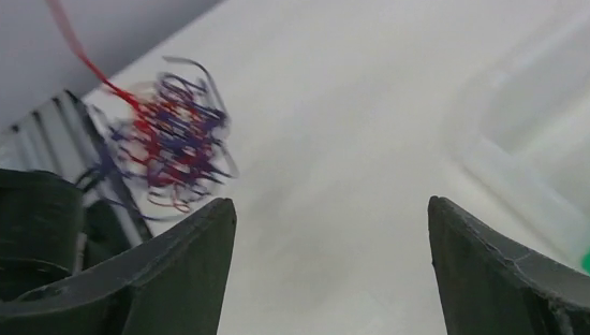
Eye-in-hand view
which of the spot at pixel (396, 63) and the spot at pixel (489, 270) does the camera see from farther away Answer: The spot at pixel (396, 63).
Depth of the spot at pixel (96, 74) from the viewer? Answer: 62.9 cm.
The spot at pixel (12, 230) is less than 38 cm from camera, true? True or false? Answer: True.
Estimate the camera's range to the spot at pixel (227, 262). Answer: 14.2 cm.
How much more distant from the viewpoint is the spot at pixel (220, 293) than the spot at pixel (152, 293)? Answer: 5.0 cm.
